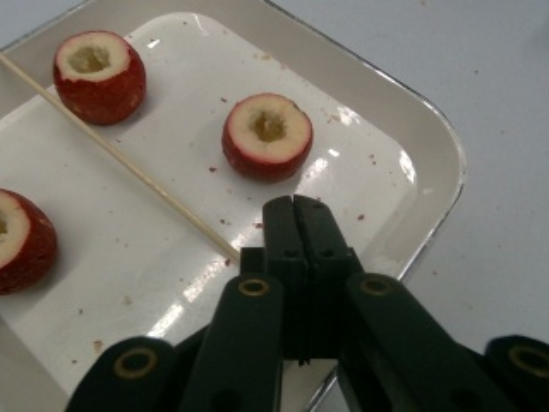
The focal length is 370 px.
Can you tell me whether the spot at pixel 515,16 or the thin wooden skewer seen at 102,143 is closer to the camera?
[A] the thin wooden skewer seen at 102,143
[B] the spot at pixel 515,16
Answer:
A
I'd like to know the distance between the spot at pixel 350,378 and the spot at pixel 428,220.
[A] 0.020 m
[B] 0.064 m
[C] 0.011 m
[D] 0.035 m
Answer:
B
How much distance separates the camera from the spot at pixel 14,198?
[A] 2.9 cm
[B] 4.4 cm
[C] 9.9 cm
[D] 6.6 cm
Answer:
C
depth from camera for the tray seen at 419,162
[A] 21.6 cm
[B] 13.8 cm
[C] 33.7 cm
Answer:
B
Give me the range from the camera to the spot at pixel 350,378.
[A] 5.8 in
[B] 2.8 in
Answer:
B
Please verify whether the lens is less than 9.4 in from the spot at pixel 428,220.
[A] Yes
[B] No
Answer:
A
